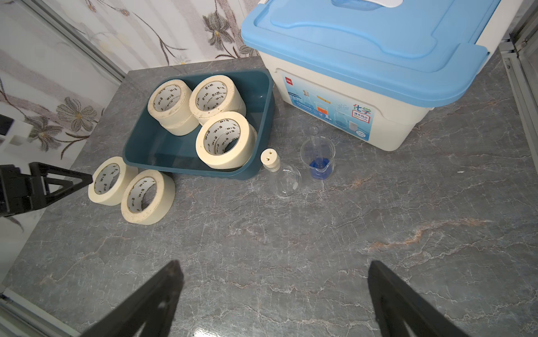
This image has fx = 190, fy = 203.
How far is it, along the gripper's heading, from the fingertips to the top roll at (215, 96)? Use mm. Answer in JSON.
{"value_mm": 417}

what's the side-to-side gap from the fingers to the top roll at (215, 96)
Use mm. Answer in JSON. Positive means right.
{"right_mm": -144}

